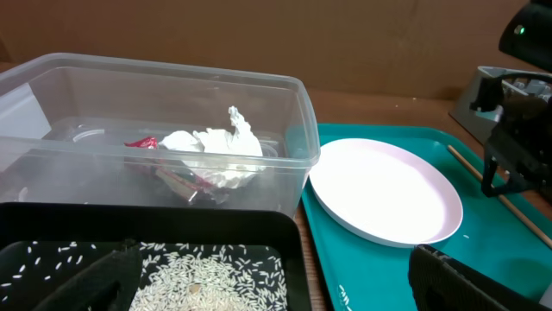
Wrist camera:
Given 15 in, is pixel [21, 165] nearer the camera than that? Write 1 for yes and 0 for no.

1

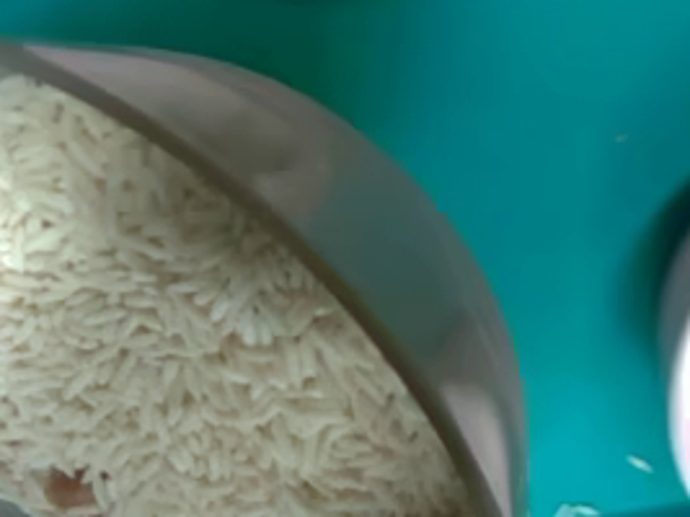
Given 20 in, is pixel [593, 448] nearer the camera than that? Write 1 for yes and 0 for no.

1

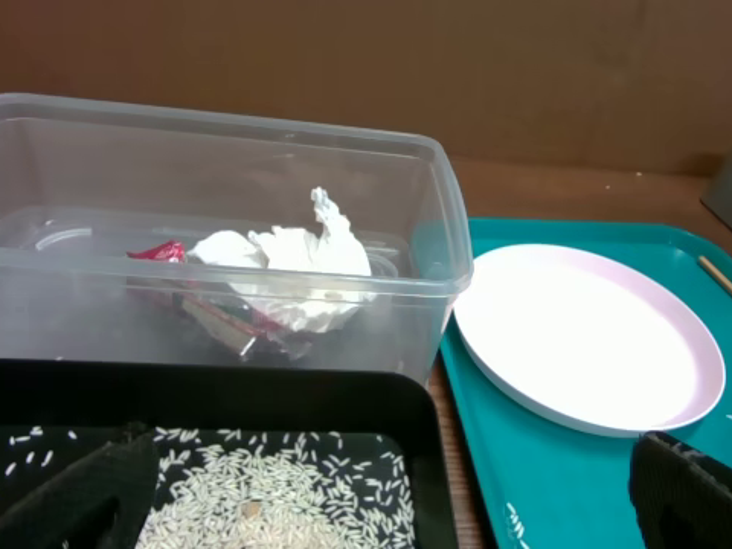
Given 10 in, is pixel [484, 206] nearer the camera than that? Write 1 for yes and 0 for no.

0

